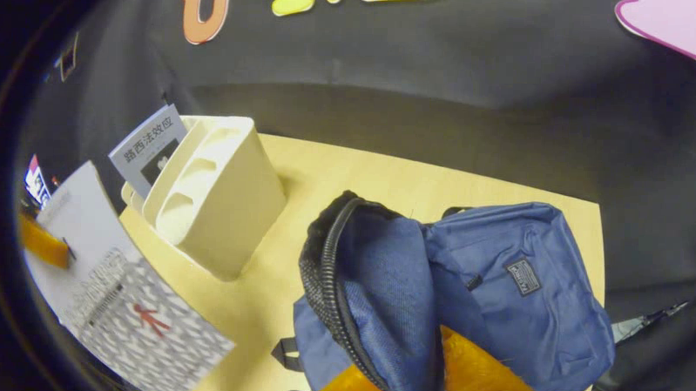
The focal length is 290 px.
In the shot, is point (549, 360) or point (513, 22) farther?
point (513, 22)

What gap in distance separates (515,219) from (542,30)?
0.905 ft

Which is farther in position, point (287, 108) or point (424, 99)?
point (287, 108)

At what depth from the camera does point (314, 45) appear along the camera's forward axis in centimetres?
43.8

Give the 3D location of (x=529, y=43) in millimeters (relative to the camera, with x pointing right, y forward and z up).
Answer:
(197, 252, 223)

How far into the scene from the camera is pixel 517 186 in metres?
0.456

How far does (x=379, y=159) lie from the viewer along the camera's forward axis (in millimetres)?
580

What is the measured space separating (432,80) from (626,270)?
1.747ft

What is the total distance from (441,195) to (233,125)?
385 millimetres

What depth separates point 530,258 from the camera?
0.275m

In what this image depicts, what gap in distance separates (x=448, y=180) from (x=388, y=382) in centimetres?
47.3

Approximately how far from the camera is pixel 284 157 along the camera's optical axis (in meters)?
0.656

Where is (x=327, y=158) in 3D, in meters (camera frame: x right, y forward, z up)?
(-0.047, 0.617, 0.090)

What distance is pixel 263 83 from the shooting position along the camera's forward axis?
569 millimetres

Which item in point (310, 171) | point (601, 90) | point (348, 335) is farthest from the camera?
point (310, 171)

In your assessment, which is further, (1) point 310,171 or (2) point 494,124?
(1) point 310,171

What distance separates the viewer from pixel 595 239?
0.337 meters

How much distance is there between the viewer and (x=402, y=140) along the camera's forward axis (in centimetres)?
52.2

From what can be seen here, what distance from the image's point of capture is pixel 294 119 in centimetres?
62.5

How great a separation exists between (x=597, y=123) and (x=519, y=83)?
0.127 m

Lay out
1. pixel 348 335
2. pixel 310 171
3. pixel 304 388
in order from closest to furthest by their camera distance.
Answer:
pixel 348 335
pixel 304 388
pixel 310 171

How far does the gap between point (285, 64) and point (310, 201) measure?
0.310 metres

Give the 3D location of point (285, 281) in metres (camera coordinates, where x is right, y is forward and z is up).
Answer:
(-0.104, 0.427, -0.147)
